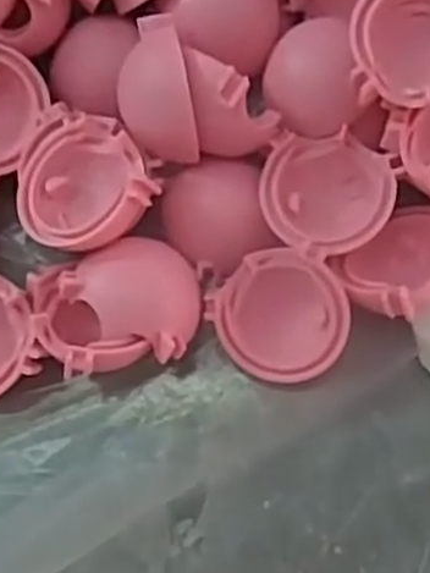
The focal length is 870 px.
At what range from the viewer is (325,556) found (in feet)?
0.63

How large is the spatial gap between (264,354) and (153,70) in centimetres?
6.7

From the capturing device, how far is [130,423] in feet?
0.66

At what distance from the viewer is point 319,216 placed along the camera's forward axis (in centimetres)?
20.3

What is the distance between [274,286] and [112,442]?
5.2cm

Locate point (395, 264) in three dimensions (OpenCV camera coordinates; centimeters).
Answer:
(4.2, -0.5, 20.1)

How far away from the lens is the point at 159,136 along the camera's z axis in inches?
7.68

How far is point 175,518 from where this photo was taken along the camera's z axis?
0.20 metres

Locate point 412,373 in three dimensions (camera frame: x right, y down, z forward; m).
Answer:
(0.046, 0.020, 0.201)

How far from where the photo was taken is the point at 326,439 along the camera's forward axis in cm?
19.9

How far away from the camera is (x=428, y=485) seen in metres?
0.19

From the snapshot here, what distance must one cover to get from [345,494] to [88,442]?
6.0 cm

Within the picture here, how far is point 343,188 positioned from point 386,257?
0.02 metres

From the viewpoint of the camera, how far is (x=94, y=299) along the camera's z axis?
7.42 inches

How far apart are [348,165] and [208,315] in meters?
0.05

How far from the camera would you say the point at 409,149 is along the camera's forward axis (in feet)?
0.63

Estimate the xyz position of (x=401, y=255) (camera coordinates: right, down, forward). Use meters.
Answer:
(0.043, -0.007, 0.201)

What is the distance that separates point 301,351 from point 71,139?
69 millimetres
